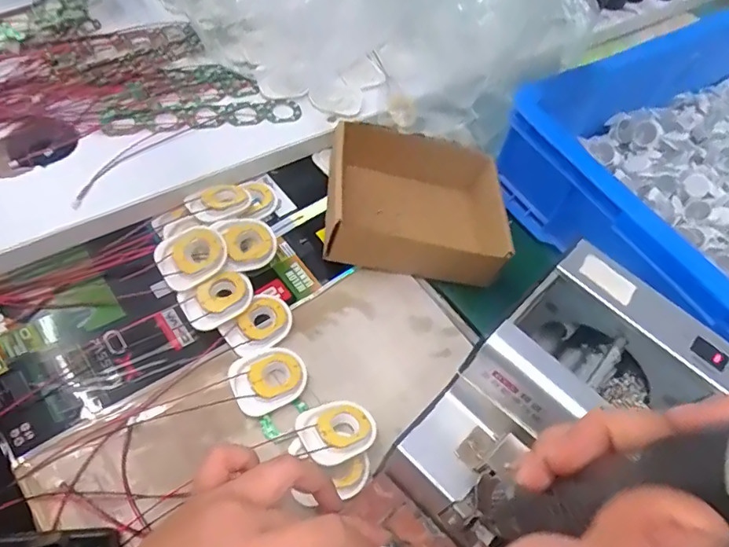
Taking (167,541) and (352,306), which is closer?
(167,541)

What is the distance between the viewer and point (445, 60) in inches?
24.75

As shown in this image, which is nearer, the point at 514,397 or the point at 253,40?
the point at 514,397

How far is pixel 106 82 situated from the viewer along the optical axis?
53.3 cm

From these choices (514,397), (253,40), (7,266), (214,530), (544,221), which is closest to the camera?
(214,530)

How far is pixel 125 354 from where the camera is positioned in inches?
15.97

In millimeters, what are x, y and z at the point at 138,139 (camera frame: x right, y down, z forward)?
(-214, -127, 496)

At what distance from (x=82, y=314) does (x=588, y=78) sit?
1.778 ft

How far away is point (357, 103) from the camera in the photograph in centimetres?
57.9

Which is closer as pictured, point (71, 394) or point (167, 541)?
point (167, 541)

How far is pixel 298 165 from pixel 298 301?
16.0 cm

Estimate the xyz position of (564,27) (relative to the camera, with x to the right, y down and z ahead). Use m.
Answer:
(0.219, -0.268, 0.571)

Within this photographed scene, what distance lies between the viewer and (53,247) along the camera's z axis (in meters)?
0.440

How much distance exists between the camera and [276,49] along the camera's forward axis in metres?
0.607

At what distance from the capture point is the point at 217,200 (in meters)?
0.479

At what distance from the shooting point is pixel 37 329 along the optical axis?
1.328 feet

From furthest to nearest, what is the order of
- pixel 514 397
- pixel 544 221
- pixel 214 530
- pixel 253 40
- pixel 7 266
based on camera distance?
pixel 253 40 > pixel 544 221 > pixel 7 266 > pixel 514 397 > pixel 214 530

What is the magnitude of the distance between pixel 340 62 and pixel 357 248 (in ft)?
0.770

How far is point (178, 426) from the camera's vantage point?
38.5cm

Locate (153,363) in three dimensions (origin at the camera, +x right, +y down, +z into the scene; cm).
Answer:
(-16.5, 7.0, 41.0)

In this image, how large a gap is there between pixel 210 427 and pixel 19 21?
0.482 m

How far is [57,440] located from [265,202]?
0.258m

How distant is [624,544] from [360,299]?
0.350 metres
